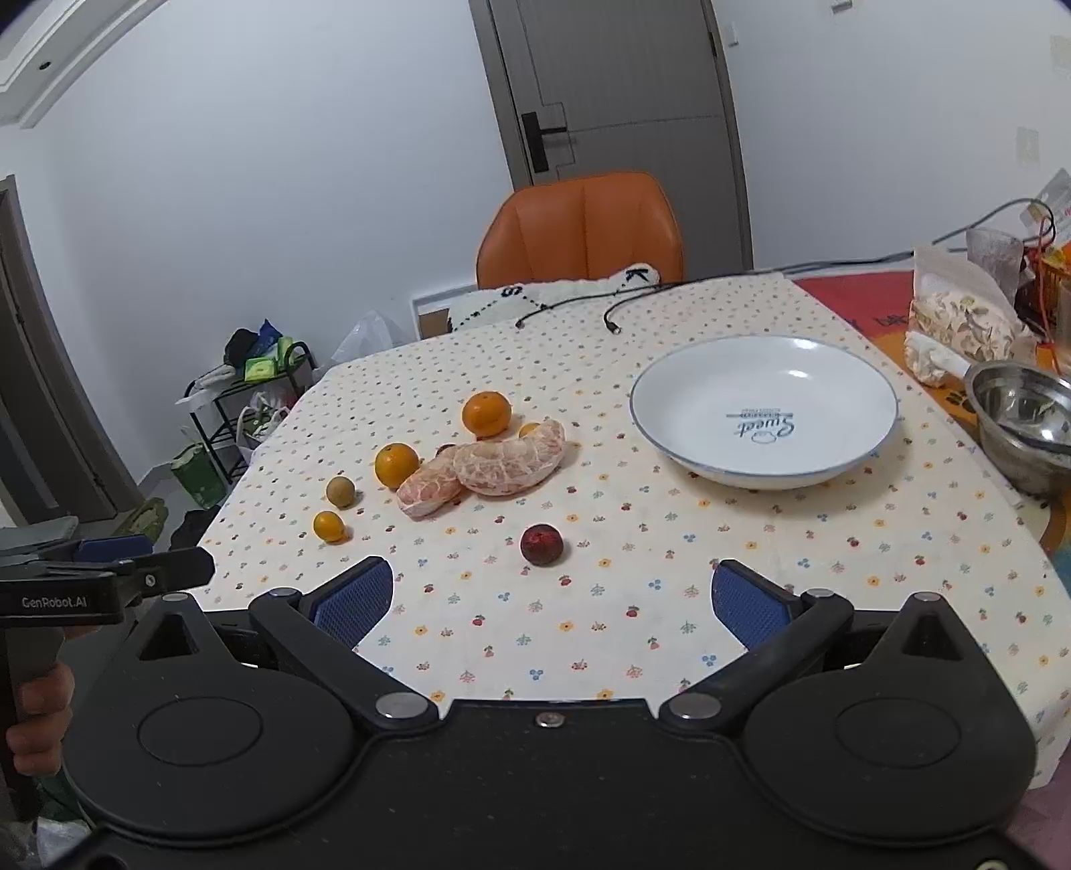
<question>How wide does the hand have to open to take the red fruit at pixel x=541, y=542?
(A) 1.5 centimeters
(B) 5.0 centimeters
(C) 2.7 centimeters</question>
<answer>(C) 2.7 centimeters</answer>
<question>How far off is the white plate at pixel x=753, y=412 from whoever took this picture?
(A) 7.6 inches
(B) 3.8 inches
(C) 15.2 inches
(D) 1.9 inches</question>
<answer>(C) 15.2 inches</answer>
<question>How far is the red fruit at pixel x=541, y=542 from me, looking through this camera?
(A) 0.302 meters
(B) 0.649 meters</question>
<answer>(A) 0.302 meters</answer>
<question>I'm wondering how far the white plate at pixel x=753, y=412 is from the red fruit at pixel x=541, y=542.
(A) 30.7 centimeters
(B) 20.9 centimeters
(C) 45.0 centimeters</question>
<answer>(B) 20.9 centimeters</answer>
